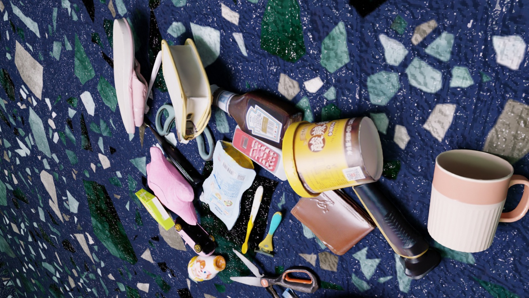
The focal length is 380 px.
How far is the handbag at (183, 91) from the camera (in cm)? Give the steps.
Opposite edges: (162, 39), (187, 142)
True size ≈ 20.1 cm
Size in the image = sqrt((187 - 162)^2 + (142 - 39)^2) = 106 px
Depth = focal length * true size / size in the image = 380 * 20.1 / 106 = 72.1 cm
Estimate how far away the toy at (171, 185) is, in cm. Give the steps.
Opposite edges: (147, 163), (197, 222)
True size ≈ 18.0 cm
Size in the image = sqrt((197 - 147)^2 + (222 - 163)^2) = 77 px
Depth = focal length * true size / size in the image = 380 * 18.0 / 77 = 88.8 cm
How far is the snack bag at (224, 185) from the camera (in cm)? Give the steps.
Opposite edges: (218, 140), (230, 229)
True size ≈ 18.7 cm
Size in the image = sqrt((230 - 218)^2 + (229 - 140)^2) = 90 px
Depth = focal length * true size / size in the image = 380 * 18.7 / 90 = 79.0 cm
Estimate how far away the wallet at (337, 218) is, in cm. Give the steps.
Opposite edges: (301, 197), (353, 246)
True size ≈ 12.2 cm
Size in the image = sqrt((353 - 301)^2 + (246 - 197)^2) = 71 px
Depth = focal length * true size / size in the image = 380 * 12.2 / 71 = 65.3 cm
